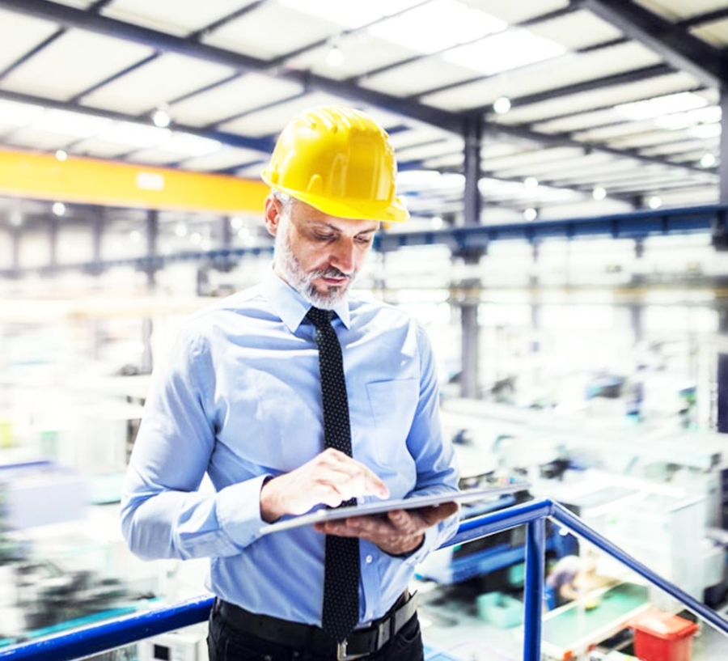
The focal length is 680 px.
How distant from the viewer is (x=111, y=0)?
598 cm

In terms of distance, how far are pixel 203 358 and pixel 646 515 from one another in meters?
6.32

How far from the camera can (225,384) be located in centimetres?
120

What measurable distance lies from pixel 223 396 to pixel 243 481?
0.50ft

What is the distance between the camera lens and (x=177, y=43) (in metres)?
6.76

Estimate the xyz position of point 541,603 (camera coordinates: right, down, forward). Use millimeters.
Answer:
(539, 828, 2057)

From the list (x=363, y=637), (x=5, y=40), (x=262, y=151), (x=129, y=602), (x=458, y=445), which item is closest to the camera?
(x=363, y=637)

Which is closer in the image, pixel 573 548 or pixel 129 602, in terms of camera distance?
pixel 129 602

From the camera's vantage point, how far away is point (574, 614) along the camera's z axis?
235 inches

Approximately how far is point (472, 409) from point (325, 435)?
287 inches

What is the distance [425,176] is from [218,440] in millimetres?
12538

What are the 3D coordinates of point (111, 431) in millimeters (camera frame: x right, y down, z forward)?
(-3026, 1210, 8109)

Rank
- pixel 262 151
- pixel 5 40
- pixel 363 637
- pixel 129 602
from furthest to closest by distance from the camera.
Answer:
1. pixel 262 151
2. pixel 5 40
3. pixel 129 602
4. pixel 363 637

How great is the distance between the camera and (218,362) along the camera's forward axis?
1.21m

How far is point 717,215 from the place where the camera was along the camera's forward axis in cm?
620

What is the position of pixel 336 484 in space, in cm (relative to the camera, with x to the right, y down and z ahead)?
(-4, 23, 101)

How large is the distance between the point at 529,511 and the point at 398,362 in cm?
86

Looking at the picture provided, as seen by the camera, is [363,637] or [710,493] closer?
[363,637]

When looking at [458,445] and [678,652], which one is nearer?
[678,652]

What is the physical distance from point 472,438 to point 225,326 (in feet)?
25.7

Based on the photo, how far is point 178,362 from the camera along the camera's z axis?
3.92ft

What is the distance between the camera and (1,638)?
15.1 ft

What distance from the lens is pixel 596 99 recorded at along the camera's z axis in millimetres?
8727
